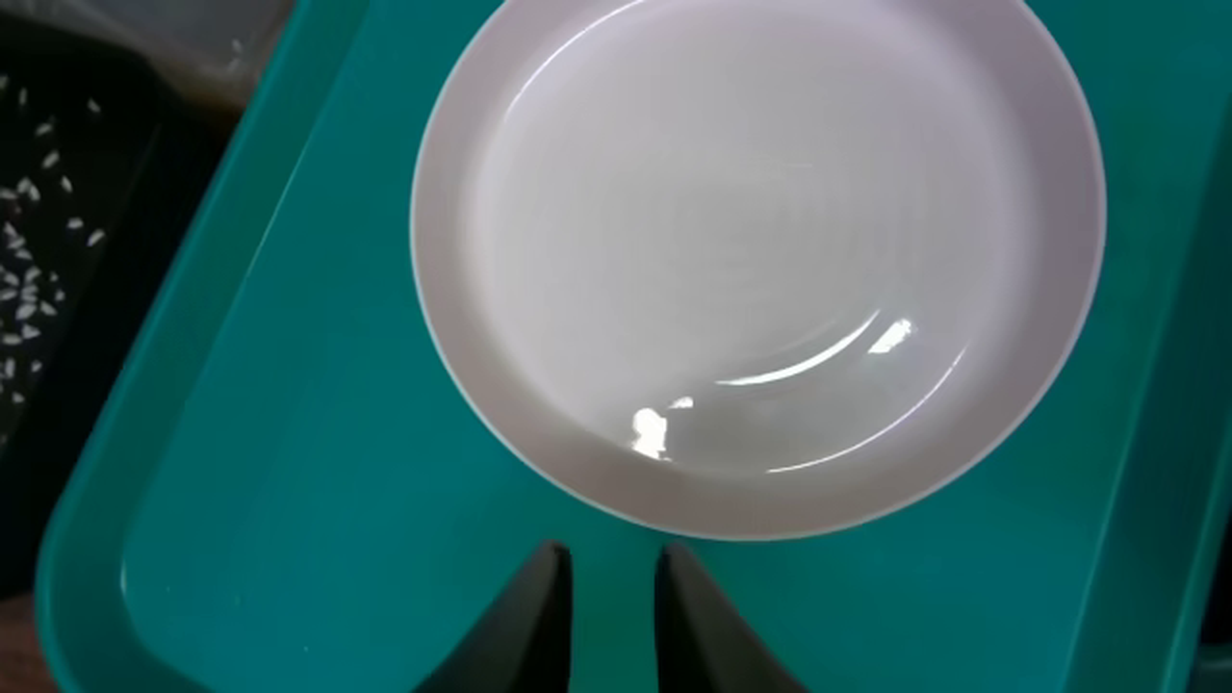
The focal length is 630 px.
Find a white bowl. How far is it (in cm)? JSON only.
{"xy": [759, 195], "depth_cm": 18.9}
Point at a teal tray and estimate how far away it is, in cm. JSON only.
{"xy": [301, 516], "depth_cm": 19.8}
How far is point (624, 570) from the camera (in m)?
0.18
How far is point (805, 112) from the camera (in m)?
0.19
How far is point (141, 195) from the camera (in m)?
0.18
